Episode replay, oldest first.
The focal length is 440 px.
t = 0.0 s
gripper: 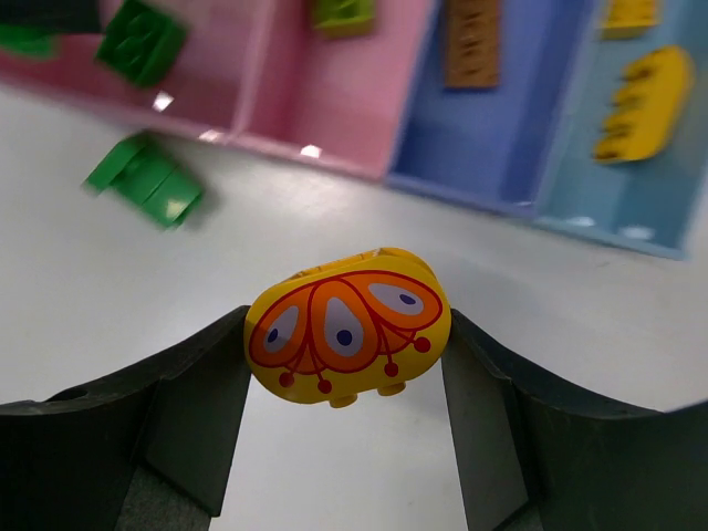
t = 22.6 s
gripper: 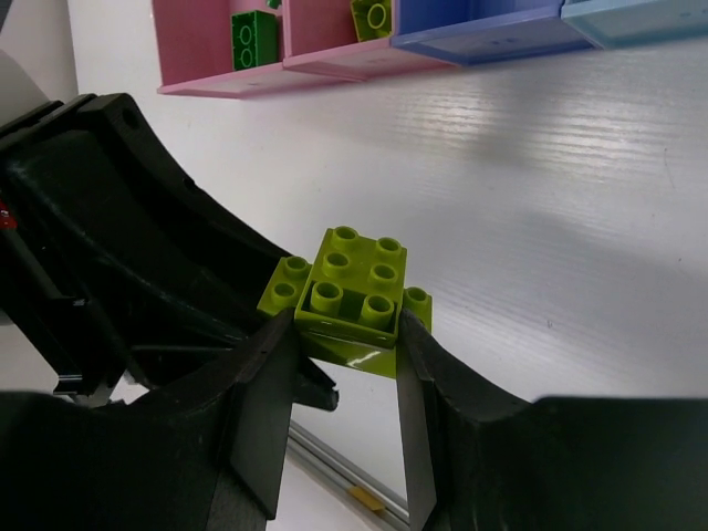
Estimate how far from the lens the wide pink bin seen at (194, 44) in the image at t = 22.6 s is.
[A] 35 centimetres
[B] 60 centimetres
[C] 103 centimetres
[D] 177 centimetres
[A]
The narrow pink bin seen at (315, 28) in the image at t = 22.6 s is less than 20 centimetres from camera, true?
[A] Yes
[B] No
[B]
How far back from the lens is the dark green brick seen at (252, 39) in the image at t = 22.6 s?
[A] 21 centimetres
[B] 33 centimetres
[B]
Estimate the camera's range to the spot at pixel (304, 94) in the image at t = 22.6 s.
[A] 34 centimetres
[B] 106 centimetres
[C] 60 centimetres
[A]
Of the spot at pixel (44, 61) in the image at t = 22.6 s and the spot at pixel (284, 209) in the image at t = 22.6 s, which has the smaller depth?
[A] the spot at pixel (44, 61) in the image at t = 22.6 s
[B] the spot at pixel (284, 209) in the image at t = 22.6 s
[B]
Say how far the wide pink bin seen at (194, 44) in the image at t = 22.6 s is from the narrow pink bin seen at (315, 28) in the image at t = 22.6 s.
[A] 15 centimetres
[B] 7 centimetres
[A]
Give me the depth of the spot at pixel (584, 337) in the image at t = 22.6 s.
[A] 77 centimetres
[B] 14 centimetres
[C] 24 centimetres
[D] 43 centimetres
[C]
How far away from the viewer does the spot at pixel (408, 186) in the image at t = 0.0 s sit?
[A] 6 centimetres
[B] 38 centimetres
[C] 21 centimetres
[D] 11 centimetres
[C]
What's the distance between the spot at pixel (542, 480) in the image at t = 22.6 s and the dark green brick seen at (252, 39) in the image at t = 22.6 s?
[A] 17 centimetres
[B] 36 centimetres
[B]
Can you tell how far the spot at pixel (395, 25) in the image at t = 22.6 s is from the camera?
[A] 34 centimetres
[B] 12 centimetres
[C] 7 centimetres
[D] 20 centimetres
[D]
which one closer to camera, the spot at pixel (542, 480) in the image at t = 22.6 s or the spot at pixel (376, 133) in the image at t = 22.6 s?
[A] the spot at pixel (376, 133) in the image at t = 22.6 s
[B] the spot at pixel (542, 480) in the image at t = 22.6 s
[B]
